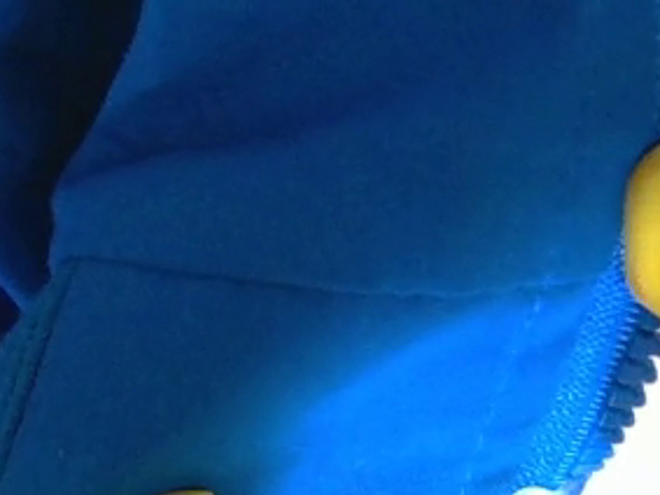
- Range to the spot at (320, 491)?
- 10.4 cm
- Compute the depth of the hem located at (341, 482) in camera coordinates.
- 10.4 cm
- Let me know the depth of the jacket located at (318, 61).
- 9.7 cm
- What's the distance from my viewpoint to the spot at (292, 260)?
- 9.3 cm
